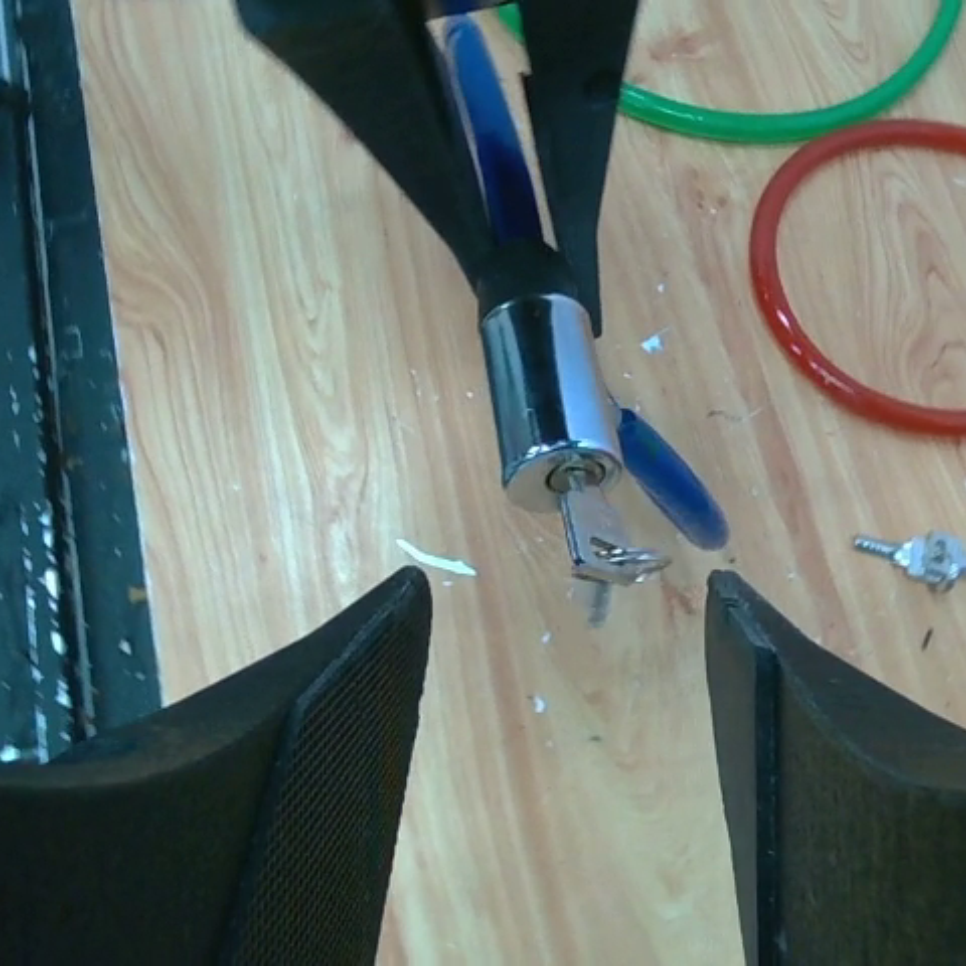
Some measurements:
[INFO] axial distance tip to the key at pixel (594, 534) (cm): 1.6
